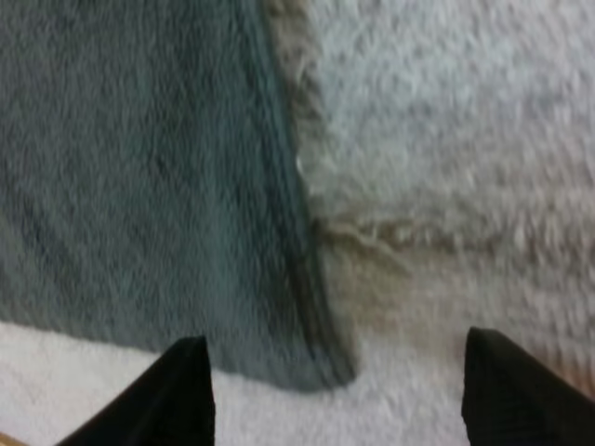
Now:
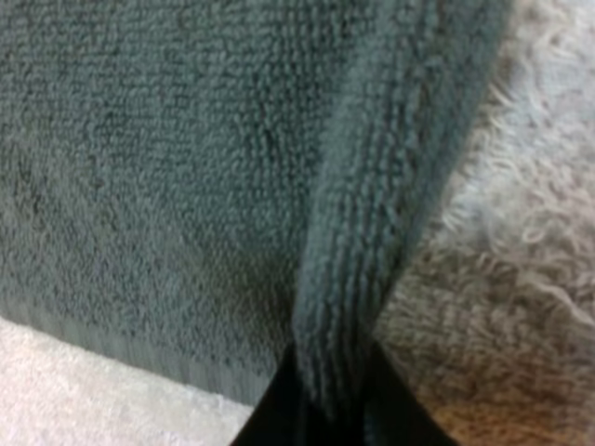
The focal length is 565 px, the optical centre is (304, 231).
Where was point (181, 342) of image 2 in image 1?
[167, 333]
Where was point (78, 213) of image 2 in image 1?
[86, 246]
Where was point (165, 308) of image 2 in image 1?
[153, 308]
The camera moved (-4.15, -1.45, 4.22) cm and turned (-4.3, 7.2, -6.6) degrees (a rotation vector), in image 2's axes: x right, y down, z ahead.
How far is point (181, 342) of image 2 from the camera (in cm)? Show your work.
Same point in image 1: (167, 333)
Lens distortion: small
Corrected for the turn = (167, 333) rotated by (4.3, -7.2, 6.6) degrees = (82, 272)
Shift in x = 82 − 181 = -99 px
Pixels from centre = 82 − 304 = -222 px
Depth = (focal length × move right − pixels from centre × move ahead) ÷ shift = (565 × (-4.15) − (-222) × 4.22) ÷ (-99) = (-2344.75 − (-936.84)) ÷ (-99) = -1407.91 ÷ (-99) = 14.2 cm
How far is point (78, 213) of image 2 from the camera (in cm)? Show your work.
Same point in image 1: (86, 246)
Lens distortion: small
Corrected for the turn = (86, 246) rotated by (4.3, -7.2, 6.6) degrees = (1, 172)
Shift in x = 1 − 78 = -77 px
Pixels from centre = 1 − 304 = -303 px
Depth = (focal length × move right − pixels from centre × move ahead) ÷ shift = (565 × (-4.15) − (-303) × 4.22) ÷ (-77) = (-2344.75 − (-1278.66)) ÷ (-77) = -1066.09 ÷ (-77) = 13.8 cm
